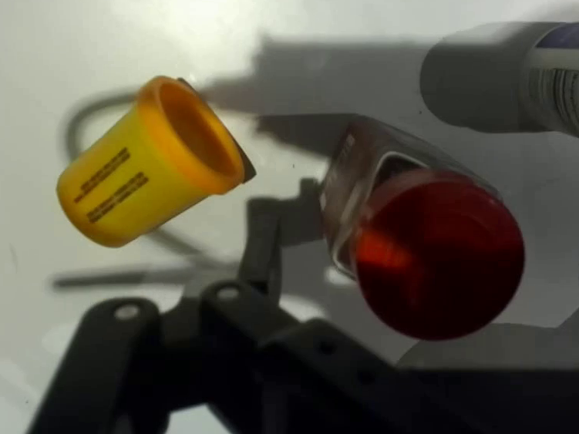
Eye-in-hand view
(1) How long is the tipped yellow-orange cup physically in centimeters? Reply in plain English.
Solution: Around 6.9 cm long.
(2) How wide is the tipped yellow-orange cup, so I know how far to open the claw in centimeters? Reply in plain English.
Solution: Approximately 4.0 cm.
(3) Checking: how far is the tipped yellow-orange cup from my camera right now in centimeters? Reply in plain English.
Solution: Somewhere near 19.5 cm.
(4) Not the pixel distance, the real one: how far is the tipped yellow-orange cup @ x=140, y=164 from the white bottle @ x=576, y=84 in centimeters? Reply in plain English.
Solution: Around 15.3 cm.
